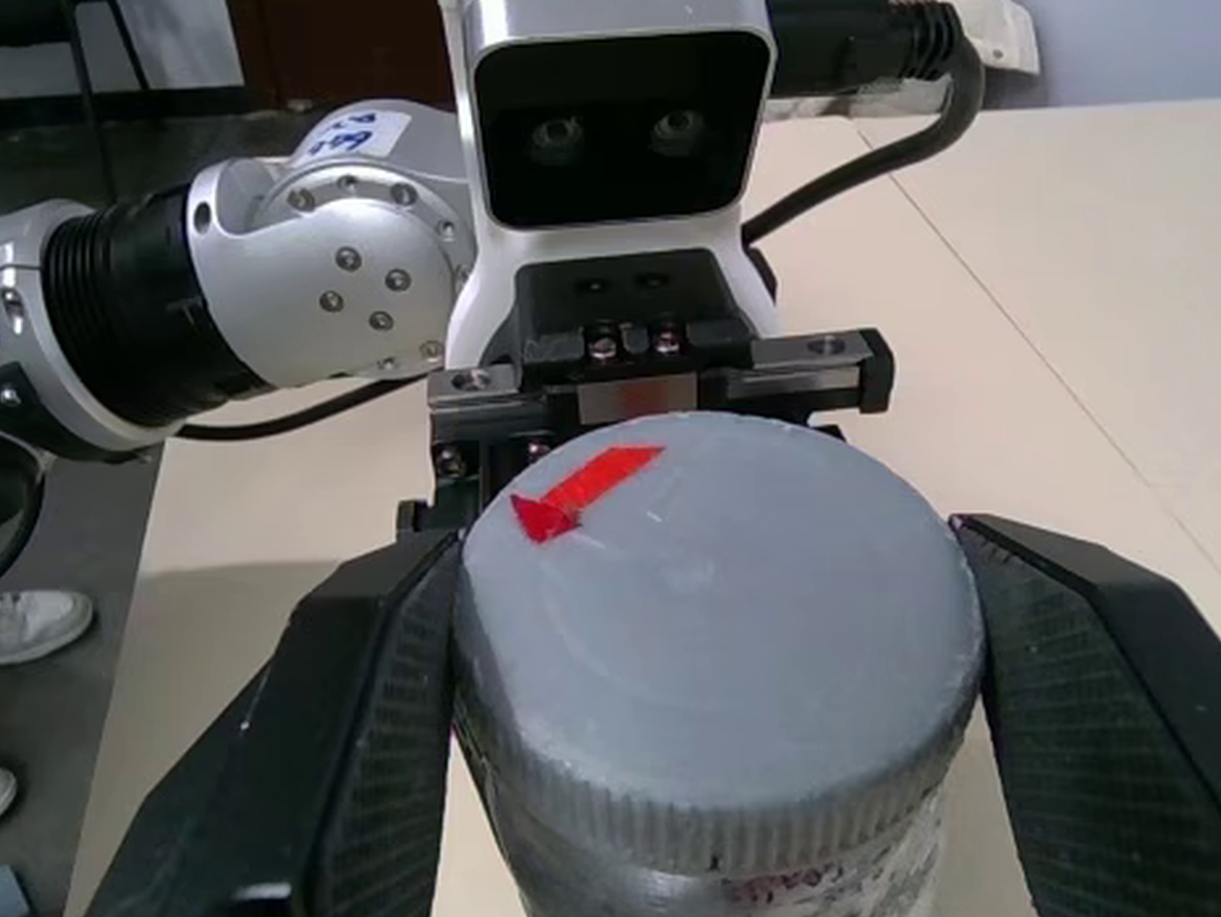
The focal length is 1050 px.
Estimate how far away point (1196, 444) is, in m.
0.467
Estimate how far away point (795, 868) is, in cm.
8.1
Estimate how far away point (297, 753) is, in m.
0.064
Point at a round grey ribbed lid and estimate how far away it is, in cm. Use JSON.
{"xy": [719, 677], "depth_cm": 8.5}
